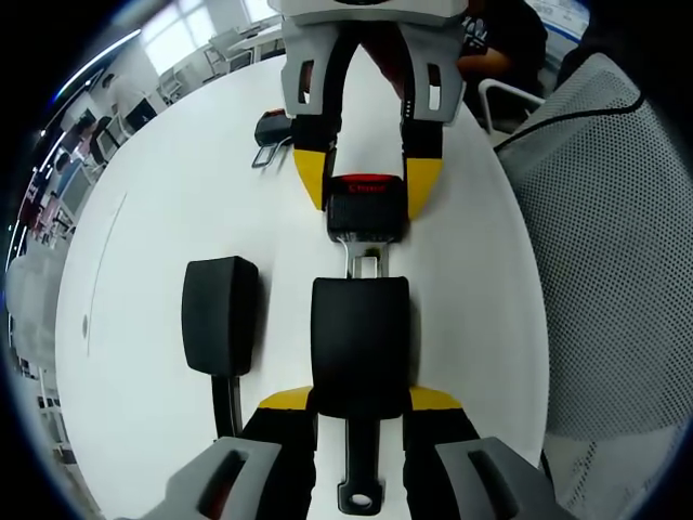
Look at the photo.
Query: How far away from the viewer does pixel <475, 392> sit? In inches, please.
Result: ~4 inches
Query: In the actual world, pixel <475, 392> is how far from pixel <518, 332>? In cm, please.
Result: ~5 centimetres
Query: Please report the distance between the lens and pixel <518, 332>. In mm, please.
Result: ~122 millimetres
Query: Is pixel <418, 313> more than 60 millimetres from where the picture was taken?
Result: Yes
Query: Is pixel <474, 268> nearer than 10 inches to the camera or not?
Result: Yes
